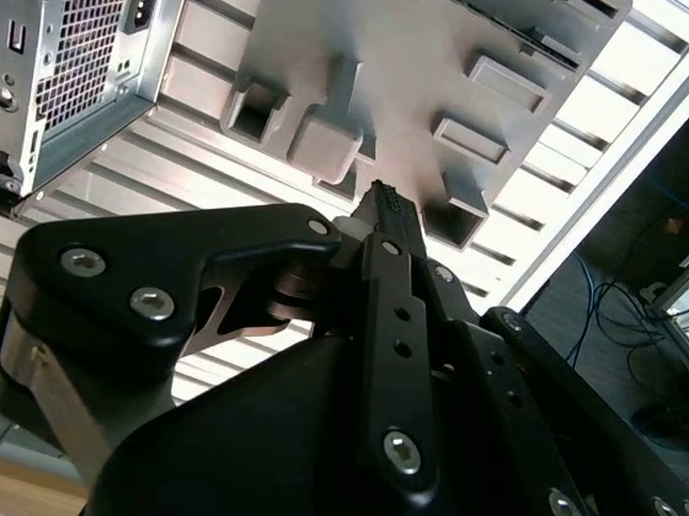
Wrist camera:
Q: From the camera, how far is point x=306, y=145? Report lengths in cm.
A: 22.2 centimeters
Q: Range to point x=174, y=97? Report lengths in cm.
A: 35.9 centimeters
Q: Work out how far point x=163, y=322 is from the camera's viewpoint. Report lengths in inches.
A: 2.9 inches
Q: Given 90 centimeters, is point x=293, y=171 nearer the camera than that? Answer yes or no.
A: yes
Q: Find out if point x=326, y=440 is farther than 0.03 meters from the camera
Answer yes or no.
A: yes
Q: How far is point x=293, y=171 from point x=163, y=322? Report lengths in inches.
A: 12.7 inches
